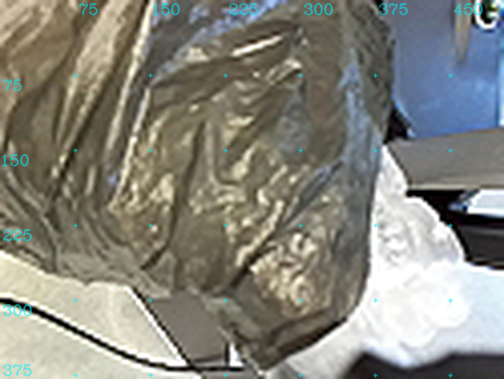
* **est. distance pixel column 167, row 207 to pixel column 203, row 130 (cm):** 3.2
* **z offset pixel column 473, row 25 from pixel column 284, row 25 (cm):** 39.9
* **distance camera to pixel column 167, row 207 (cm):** 13.7
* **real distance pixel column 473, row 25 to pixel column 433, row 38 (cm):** 7.6
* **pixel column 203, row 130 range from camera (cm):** 13.4
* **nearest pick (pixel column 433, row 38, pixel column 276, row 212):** pixel column 276, row 212
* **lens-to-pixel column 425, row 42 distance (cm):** 51.2
